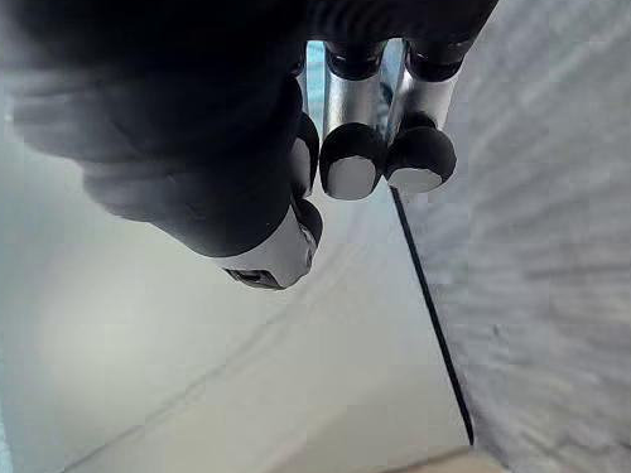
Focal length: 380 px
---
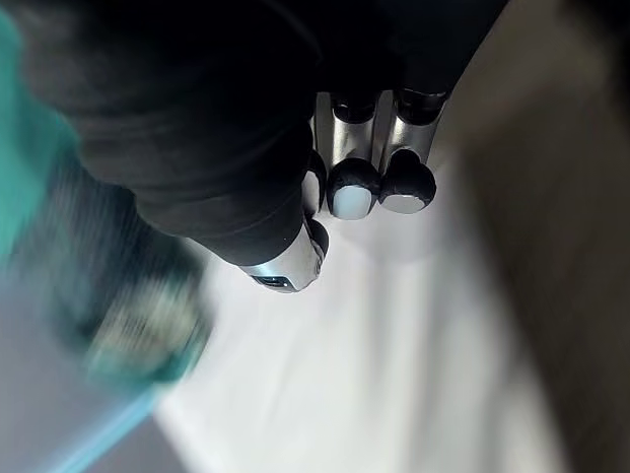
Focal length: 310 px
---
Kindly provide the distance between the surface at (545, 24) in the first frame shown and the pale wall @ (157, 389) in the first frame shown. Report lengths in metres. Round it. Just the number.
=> 2.0
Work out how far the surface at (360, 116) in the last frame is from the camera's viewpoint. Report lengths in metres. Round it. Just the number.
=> 0.1
